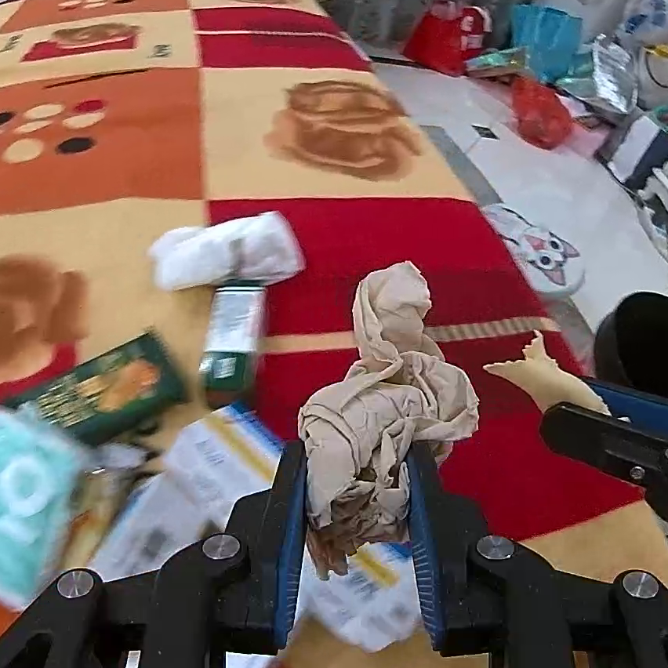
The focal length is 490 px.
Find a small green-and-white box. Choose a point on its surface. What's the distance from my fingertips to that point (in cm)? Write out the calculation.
Where the fingertips would meet: at (355, 469), depth ≈ 13.1 cm
Small green-and-white box: at (234, 340), depth ≈ 23.5 cm
Forward = object depth - fingertip depth = 23.5 - 13.1 = 10.4 cm
Right of the fingertips ≈ -6.0 cm
Down from the fingertips ≈ -3.6 cm
Total distance = √(forward² + right² + down²) = √(10.4² + (-6.0)² + (-3.6)²) = 12.5 cm
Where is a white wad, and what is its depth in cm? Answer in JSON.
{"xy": [227, 254], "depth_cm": 26.3}
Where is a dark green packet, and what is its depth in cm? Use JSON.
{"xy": [112, 383], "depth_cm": 21.7}
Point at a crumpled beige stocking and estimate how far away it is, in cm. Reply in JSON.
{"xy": [386, 411], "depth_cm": 11.6}
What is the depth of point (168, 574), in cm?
7.1
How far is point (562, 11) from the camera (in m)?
1.680
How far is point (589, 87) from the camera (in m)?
1.643
